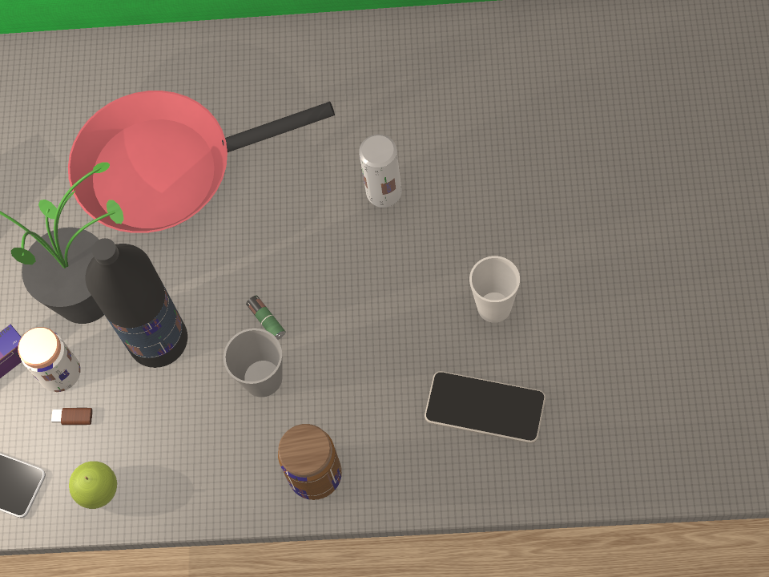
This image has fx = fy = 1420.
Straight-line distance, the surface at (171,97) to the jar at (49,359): 0.47 m.
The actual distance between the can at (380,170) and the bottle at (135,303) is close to 0.40 m.
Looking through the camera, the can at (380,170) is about 1.99 m away.
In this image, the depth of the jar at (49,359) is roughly 1.92 m.
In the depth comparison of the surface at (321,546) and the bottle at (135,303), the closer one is the bottle at (135,303).
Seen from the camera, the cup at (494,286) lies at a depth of 2.02 m.
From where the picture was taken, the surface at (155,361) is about 2.00 m away.
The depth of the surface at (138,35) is 2.25 m.
